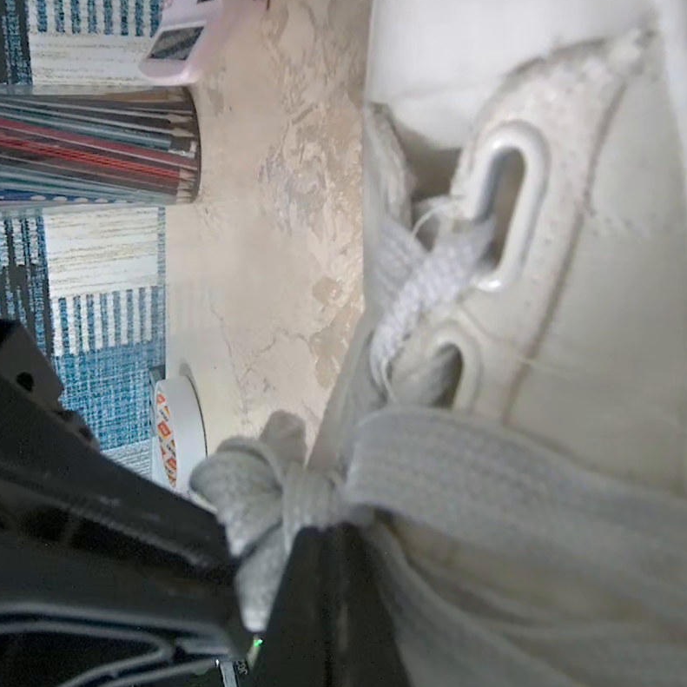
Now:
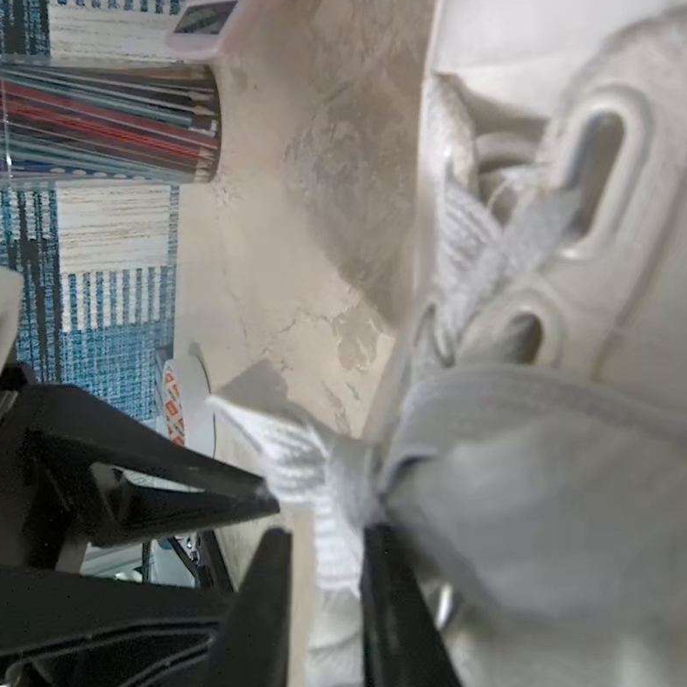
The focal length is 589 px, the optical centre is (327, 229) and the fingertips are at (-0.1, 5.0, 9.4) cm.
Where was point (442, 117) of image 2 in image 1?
[377, 147]
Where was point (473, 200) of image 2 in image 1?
[404, 230]
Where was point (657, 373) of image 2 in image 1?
[566, 404]
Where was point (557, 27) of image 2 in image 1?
[464, 63]
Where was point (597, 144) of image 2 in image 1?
[503, 178]
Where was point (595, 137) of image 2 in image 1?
[500, 171]
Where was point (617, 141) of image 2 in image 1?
[520, 175]
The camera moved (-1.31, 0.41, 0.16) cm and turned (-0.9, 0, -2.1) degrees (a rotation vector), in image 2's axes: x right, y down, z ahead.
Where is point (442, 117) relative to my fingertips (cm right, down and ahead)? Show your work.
In image 1: (377, 147)
Lens distortion: small
With the camera's turn undone = (377, 147) rotated by (0.9, 0, 2.1) degrees = (380, 139)
Disparity in x = 380 - 442 = -62 px
Pixels from centre = 380 - 327 = 53 px
Depth = (focal length × move right - pixels from centre × move ahead) / disparity = (589 × (-1.31) - 53 × 0.16) / (-62) = (-771.59 - 8.48) / (-62) = -780.07 / (-62) = 12.6 cm
Right of the camera = (x - centre x) × depth / focal length = (442 - 327) × 12.6 / 589 = 2.5 cm
Down from the camera = (y - centre y) × depth / focal length = (117 - 229) × 12.6 / 589 = -2.4 cm
From the fingertips = (right, down, depth) - fingertips = (2.5, -2.4, 12.6) - (-0.1, 5.0, 9.4) = (2.6, -7.4, 3.2) cm
Between the fingers? no
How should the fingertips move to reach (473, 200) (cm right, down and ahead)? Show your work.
In image 1: (404, 230)
Lens distortion: small
With the camera's turn undone = (404, 230) rotated by (0.9, 0, 2.1) degrees = (404, 224)
Disparity in x = 404 - 473 = -69 px
Pixels from centre = 404 - 327 = 77 px
Depth = (focal length × move right - pixels from centre × move ahead) / disparity = (589 × (-1.31) - 77 × 0.16) / (-69) = (-771.59 - 12.32) / (-69) = -783.91 / (-69) = 11.4 cm
Right of the camera = (x - centre x) × depth / focal length = (473 - 327) × 11.4 / 589 = 2.8 cm
Down from the camera = (y - centre y) × depth / focal length = (200 - 229) × 11.4 / 589 = -0.6 cm
From the fingertips = (right, down, depth) - fingertips = (2.8, -0.6, 11.4) - (-0.1, 5.0, 9.4) = (2.9, -5.6, 2.0) cm
Between the fingers? no
